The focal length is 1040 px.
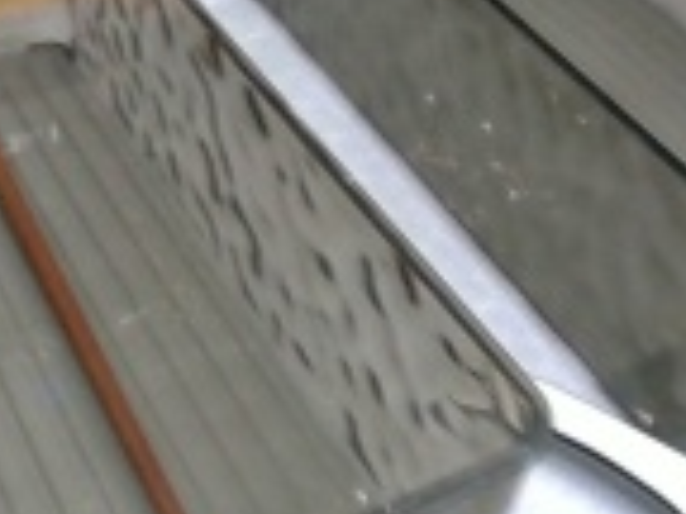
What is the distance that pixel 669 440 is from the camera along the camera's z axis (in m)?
0.27

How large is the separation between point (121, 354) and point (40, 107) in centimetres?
11.2

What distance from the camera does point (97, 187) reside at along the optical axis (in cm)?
31.9

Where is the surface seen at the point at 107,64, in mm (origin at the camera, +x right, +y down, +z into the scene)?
(-76, -62, 338)

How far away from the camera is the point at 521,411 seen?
0.595 ft

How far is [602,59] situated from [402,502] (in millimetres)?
270

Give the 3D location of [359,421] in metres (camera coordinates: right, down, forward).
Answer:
(0.004, 0.039, 0.245)

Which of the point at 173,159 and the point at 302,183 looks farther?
the point at 173,159

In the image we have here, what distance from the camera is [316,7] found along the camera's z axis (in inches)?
14.32

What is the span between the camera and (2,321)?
278mm

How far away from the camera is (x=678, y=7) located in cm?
41.8

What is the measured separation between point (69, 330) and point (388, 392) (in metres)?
0.10

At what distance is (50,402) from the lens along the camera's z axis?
0.851 feet

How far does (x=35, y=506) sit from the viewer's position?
0.24 metres

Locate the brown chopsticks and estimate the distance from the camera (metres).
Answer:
(73, 326), 0.273 metres

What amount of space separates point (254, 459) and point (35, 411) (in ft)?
0.19

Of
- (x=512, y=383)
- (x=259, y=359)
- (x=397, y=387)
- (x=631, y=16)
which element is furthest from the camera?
(x=631, y=16)

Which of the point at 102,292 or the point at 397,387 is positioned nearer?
the point at 397,387
